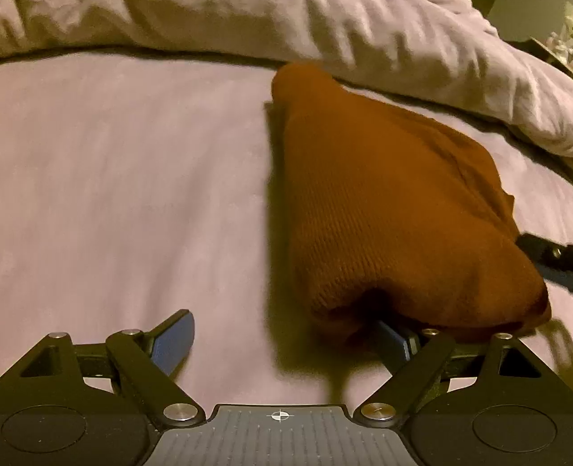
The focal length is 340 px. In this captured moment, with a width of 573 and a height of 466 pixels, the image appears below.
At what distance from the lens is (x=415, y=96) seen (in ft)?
1.366

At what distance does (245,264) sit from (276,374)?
0.069 metres

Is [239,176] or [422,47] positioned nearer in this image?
[239,176]

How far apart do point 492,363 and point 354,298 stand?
0.065 m

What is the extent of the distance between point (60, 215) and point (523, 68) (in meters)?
0.599

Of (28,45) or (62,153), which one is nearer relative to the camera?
(62,153)

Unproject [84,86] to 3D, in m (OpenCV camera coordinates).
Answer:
(-0.206, -0.151, 0.274)

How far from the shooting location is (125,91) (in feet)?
0.926

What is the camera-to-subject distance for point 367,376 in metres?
0.171

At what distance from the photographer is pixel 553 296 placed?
0.856ft

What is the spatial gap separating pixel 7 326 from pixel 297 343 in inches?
6.51

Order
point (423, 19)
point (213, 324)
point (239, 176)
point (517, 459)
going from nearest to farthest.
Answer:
point (517, 459)
point (213, 324)
point (239, 176)
point (423, 19)

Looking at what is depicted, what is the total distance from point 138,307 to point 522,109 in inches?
21.79

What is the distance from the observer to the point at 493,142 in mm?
422

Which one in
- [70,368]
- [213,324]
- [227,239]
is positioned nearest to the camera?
[70,368]

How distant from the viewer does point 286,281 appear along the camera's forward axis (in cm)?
19.9

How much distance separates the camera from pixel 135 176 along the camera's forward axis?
0.730 ft

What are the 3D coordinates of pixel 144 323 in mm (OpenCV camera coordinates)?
(-74, 48, 161)

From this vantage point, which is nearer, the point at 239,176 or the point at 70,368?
the point at 70,368

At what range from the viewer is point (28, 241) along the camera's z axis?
167mm

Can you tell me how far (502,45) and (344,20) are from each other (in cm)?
27.9

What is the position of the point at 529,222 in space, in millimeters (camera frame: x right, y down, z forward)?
(293, -12, 327)

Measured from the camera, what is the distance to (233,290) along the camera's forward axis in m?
0.187
